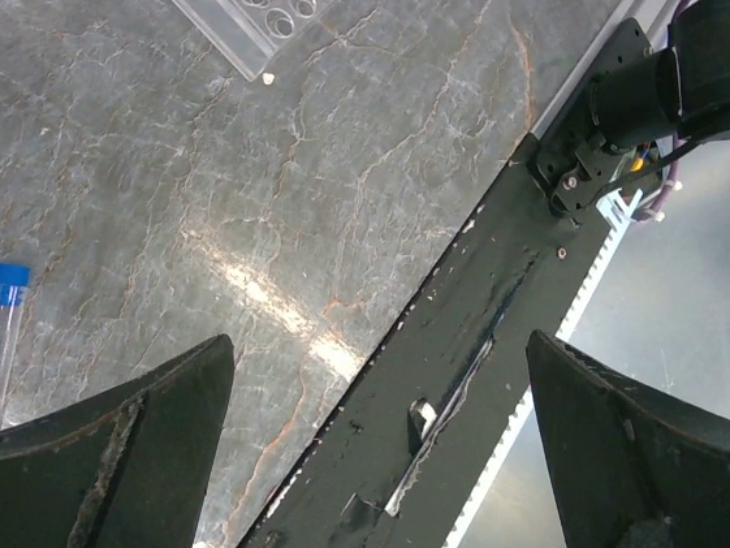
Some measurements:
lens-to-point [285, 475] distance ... 0.276m
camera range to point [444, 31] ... 0.347m
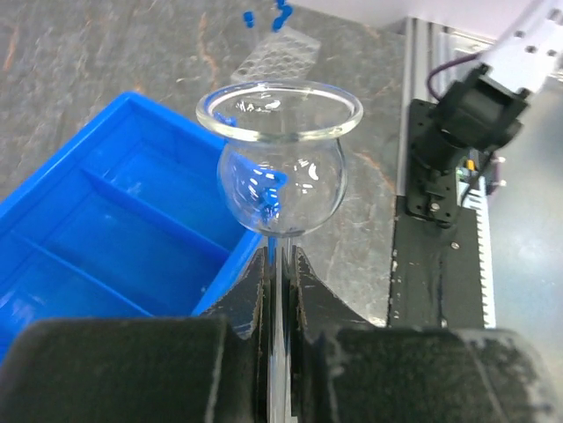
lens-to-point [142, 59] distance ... 0.485m
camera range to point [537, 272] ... 0.434m
